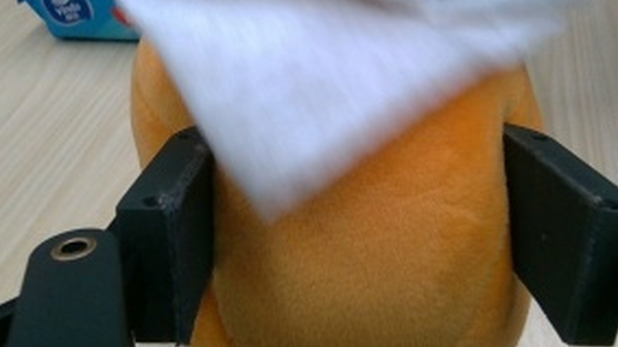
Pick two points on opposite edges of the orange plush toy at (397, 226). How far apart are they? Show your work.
Physical span ≈ 5.2 cm
Edges: (216, 228), (504, 225)
Span in the image = √((504 − 216)² + (228 − 225)²) = 288 px
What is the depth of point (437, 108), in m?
0.084
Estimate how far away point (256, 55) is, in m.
0.091
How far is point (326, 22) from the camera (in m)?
0.088
